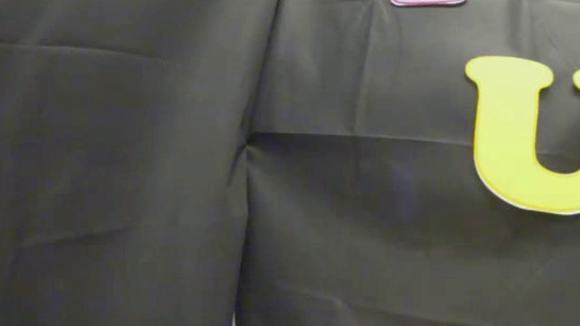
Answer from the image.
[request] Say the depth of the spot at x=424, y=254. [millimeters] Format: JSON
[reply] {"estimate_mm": 611}
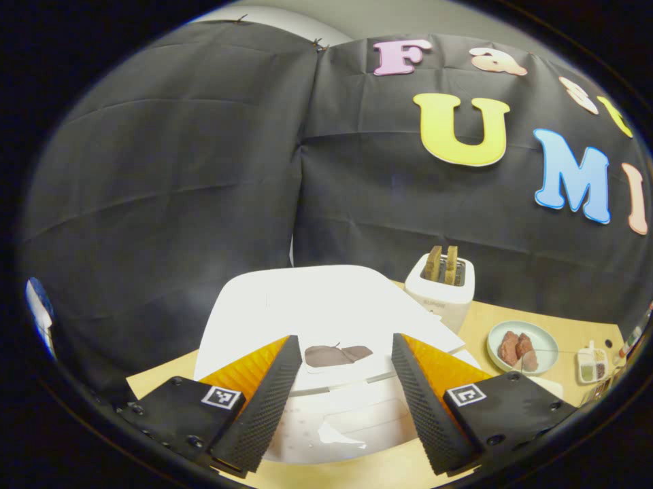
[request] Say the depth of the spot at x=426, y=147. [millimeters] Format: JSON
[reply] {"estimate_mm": 624}
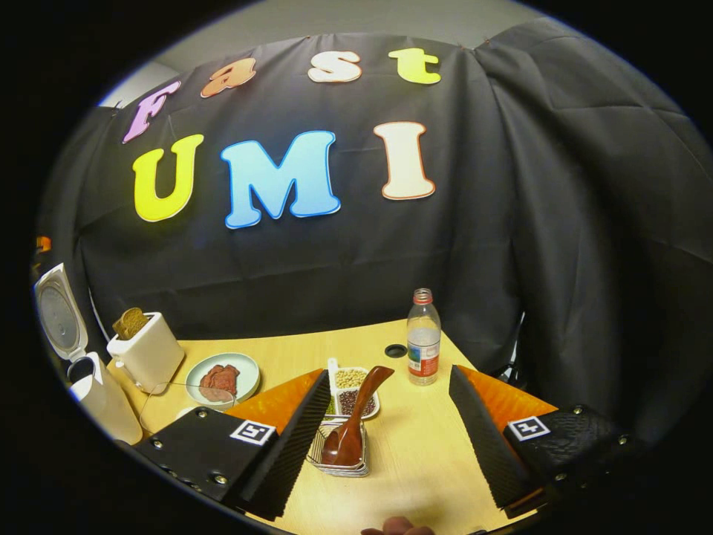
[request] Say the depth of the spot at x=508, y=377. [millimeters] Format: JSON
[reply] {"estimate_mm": 653}
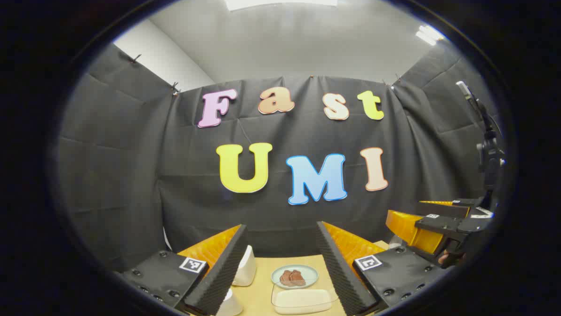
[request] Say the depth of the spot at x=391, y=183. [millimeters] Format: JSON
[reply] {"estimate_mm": 677}
